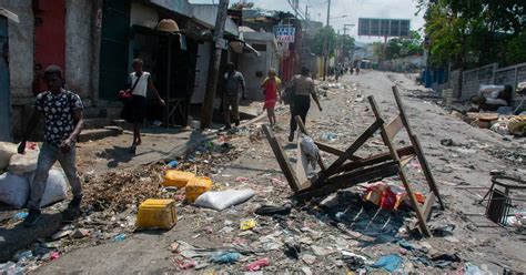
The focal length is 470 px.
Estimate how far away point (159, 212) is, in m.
4.516
